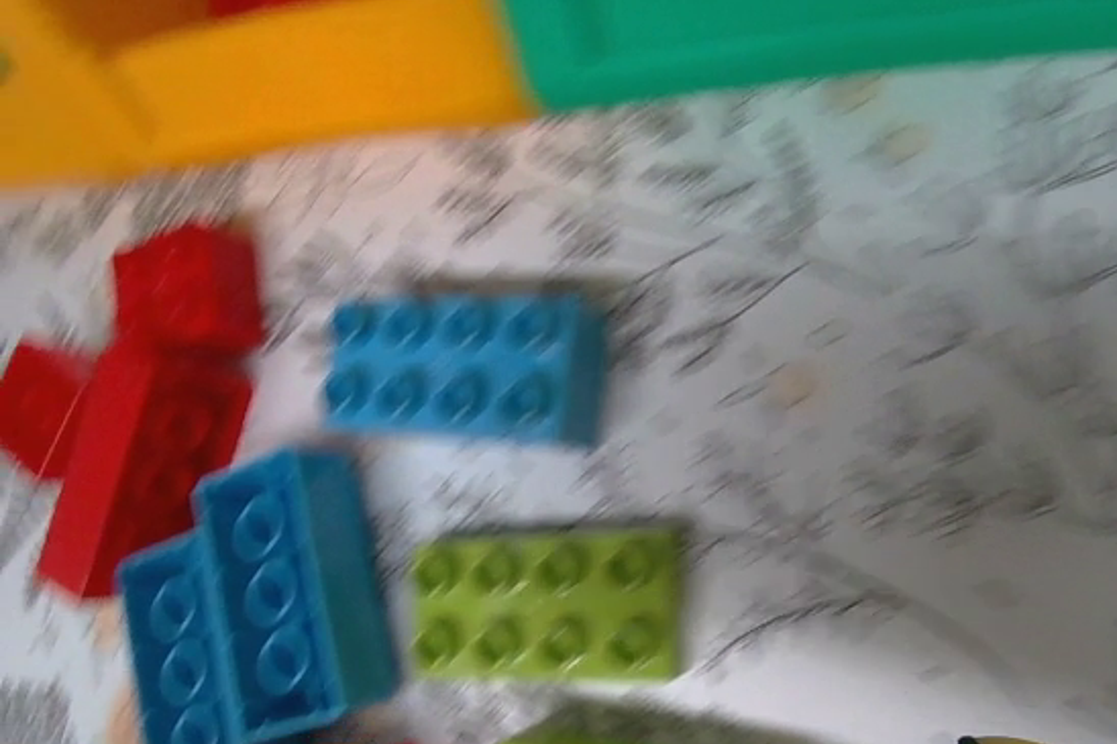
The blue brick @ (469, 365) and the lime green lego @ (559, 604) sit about 2 inches from each other.
